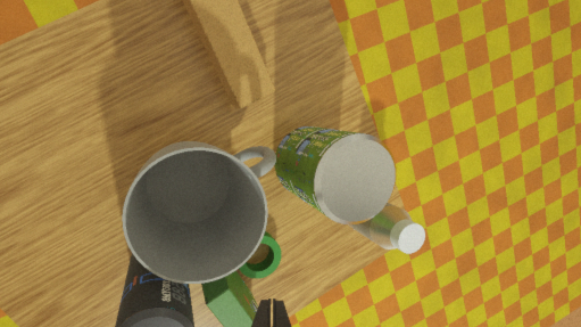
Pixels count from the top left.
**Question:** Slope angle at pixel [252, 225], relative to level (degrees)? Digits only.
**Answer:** 89

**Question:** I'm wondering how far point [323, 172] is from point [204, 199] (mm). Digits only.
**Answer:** 138

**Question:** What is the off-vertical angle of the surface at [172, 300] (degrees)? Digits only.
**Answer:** 0

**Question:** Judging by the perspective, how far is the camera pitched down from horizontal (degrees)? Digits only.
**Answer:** 68

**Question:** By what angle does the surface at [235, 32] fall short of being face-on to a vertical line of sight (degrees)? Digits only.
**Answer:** 0

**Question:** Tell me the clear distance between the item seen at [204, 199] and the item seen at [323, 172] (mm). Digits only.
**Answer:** 23

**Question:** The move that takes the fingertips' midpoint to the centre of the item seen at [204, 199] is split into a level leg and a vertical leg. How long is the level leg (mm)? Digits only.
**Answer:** 16

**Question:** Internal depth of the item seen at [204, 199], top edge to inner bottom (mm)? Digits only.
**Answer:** 109

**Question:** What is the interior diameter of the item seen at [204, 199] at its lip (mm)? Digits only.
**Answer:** 93

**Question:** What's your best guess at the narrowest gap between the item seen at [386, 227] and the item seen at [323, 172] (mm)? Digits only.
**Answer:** 38

